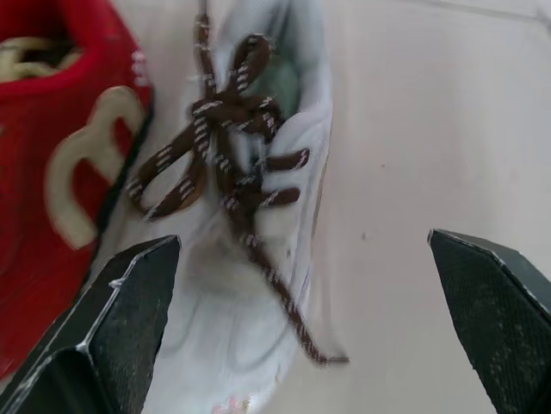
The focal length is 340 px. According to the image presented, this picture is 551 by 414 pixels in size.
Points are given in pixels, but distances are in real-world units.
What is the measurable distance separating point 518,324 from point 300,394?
0.094 meters

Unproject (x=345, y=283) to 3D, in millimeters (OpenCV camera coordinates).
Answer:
(31, 33, 148)

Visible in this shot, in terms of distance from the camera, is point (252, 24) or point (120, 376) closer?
point (120, 376)

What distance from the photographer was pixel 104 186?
14.1cm

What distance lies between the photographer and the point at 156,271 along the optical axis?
0.085 metres

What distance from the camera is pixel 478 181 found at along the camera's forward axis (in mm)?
167

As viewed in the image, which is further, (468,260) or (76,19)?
(76,19)

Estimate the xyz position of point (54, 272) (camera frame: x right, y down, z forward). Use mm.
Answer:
(-85, 24, 128)

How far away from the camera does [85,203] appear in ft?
0.436

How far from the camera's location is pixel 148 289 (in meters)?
0.079

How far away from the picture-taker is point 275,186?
11.3 cm

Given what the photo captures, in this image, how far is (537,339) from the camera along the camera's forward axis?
6.2cm

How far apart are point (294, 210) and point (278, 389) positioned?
0.232 feet

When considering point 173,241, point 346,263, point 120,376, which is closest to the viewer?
point 120,376

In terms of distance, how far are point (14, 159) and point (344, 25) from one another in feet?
0.534

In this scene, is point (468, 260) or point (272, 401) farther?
point (272, 401)

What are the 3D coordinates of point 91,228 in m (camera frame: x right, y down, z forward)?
(-0.075, 0.008, 0.137)

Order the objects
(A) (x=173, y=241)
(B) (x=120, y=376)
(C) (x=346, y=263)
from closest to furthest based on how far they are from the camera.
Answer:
(B) (x=120, y=376) < (A) (x=173, y=241) < (C) (x=346, y=263)

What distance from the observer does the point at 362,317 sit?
144 millimetres

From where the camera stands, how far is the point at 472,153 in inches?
6.68

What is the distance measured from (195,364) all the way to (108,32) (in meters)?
0.128

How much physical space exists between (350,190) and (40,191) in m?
0.124

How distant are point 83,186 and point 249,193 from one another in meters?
0.069
